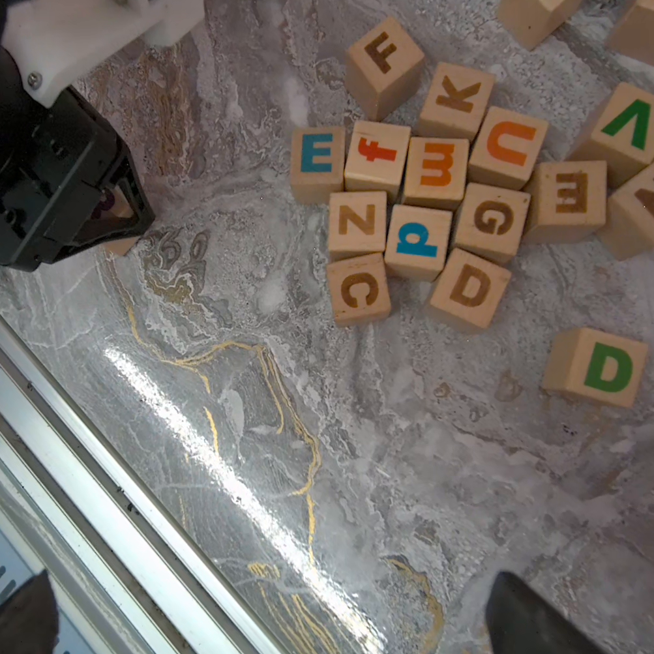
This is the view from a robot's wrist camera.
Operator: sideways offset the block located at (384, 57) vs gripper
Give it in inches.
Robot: Something like 2.4 inches to the right.
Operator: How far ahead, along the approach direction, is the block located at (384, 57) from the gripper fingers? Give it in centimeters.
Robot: Estimated 21.0 centimeters.
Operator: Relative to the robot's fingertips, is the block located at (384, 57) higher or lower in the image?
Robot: The block located at (384, 57) is higher in the image.
